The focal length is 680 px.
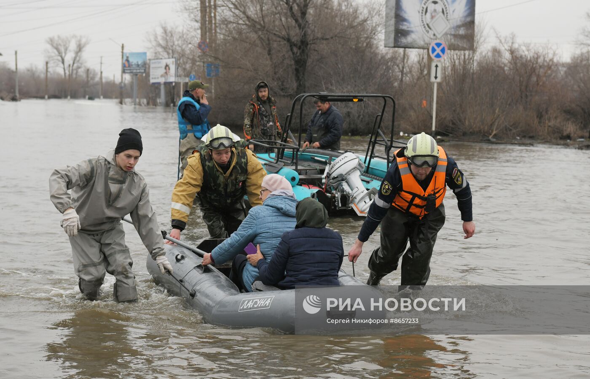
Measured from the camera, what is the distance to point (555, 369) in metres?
4.71

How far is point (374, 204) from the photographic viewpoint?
19.0 feet

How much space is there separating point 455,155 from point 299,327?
16.5 meters

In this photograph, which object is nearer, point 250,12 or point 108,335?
point 108,335

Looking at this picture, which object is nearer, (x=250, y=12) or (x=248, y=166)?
(x=248, y=166)

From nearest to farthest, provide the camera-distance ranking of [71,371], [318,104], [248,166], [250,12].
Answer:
[71,371]
[248,166]
[318,104]
[250,12]

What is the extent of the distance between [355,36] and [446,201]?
18.3 meters

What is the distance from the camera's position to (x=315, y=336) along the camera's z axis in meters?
5.16

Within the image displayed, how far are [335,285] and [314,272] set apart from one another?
196mm

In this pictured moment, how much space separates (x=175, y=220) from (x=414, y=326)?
2476 mm

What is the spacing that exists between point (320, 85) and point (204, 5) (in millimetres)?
8110

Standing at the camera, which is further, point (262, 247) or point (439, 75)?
point (439, 75)

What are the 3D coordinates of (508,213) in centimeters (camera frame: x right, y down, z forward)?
(356, 40, 1133)

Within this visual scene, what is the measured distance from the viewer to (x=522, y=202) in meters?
12.4

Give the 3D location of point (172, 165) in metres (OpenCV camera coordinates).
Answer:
(-3.10, -0.60, 17.17)

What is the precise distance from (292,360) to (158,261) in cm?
161

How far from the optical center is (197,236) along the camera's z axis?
367 inches

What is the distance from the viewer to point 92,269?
5.71 meters

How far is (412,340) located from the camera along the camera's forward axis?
5.20 meters

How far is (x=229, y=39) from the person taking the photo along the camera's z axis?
29.8 m

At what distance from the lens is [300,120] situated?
10031 millimetres

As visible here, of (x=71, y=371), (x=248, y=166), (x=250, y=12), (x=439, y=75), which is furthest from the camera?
(x=250, y=12)

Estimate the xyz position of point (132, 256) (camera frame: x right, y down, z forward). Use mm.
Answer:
(-2012, 829, 8445)
